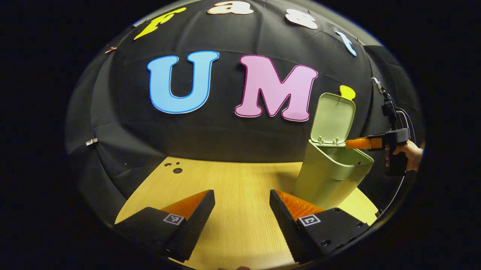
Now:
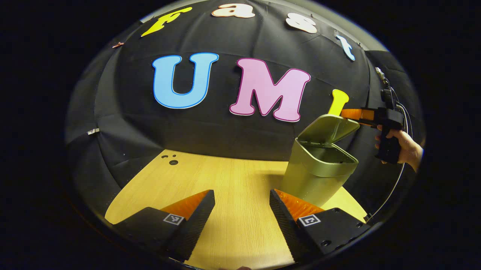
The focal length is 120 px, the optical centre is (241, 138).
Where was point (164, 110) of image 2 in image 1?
[163, 116]
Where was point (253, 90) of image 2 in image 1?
[259, 89]
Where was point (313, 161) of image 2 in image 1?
[331, 163]
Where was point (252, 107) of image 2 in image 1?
[259, 108]
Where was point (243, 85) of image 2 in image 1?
[248, 84]
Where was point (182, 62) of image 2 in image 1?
[179, 62]
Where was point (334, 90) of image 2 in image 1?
[341, 87]
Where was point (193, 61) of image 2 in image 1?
[191, 61]
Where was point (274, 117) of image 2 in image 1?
[283, 118]
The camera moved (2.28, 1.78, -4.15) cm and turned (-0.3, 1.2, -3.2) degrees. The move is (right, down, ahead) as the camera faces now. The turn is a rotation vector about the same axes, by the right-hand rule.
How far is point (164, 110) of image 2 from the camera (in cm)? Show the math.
Same point in image 1: (163, 116)
Lens distortion: too large to triangulate
Depth ≈ 51.8 cm
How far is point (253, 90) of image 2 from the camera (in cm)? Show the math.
Same point in image 1: (259, 89)
Lens distortion: too large to triangulate
Depth ≈ 48.6 cm
